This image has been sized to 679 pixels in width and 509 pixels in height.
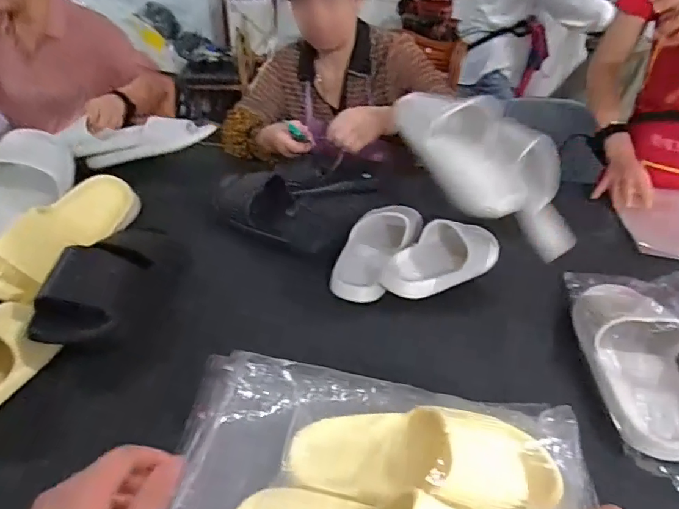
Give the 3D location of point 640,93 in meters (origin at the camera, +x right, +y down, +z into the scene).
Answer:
(0.631, -0.338, 0.974)

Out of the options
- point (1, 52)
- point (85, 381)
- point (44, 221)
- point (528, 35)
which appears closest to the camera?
point (85, 381)

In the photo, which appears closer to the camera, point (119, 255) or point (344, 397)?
point (344, 397)

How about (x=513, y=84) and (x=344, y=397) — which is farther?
(x=513, y=84)

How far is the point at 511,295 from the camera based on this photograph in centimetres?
71.6

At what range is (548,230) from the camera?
63.6cm

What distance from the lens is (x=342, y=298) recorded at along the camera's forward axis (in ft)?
2.36

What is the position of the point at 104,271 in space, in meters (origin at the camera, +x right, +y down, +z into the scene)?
(-0.309, 0.023, 0.666)

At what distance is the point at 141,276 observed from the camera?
0.69 m

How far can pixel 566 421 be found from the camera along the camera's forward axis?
0.48m

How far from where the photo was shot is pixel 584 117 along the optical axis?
112.0cm

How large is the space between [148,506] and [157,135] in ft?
2.83

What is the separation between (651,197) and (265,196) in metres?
0.75

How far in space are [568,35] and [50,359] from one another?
5.714 feet

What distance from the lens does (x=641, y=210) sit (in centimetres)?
90.2

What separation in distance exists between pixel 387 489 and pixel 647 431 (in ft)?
0.91

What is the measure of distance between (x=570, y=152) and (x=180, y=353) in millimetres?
906

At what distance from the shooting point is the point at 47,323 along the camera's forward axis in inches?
24.15

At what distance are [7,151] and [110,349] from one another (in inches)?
16.93

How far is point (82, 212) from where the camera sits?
74.3 cm

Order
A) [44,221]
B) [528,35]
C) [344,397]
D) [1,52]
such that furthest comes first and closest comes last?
[528,35] → [1,52] → [44,221] → [344,397]

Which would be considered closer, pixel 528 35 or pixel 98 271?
pixel 98 271

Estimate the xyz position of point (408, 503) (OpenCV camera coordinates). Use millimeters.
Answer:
(56, 203, 392)
